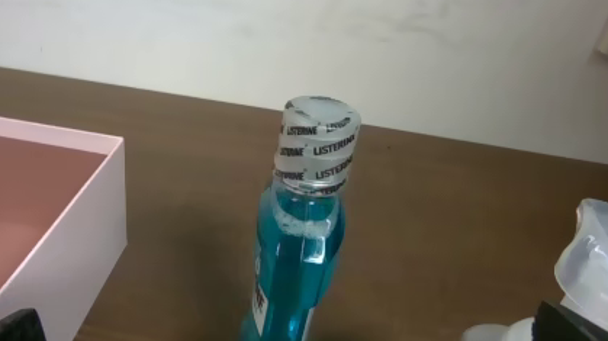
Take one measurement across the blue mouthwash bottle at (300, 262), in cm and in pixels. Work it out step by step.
Real size ≈ 3.3 cm
Edges: (255, 256), (333, 268)
Apparent size = sqrt((333 - 255)^2 + (268 - 256)^2) = 79 px
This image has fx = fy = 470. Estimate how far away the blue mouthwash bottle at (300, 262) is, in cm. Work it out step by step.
Depth = focal length * real size / apparent size = 470 * 3.3 / 79 = 19.6 cm
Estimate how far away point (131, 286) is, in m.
0.33
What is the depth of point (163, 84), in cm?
63.0
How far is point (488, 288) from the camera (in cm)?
37.5
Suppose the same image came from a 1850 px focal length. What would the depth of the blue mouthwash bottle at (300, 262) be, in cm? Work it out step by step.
Depth = focal length * real size / apparent size = 1850 * 3.3 / 79 = 77.3 cm
